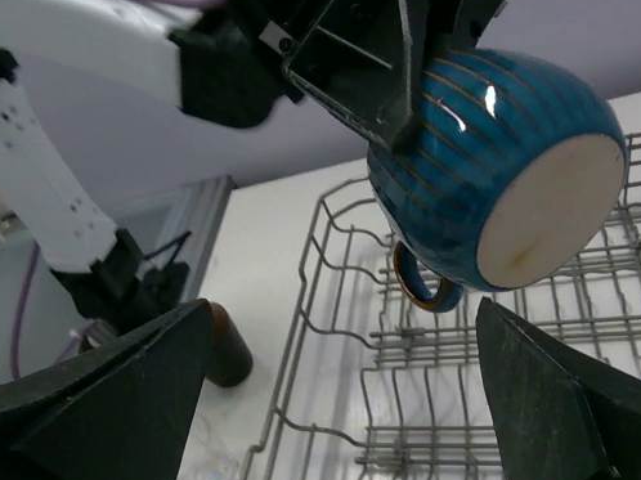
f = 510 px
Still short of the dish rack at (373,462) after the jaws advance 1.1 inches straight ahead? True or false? true
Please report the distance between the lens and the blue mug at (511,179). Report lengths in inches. 6.0
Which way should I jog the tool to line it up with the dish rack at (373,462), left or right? right
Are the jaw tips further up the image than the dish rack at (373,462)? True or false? true
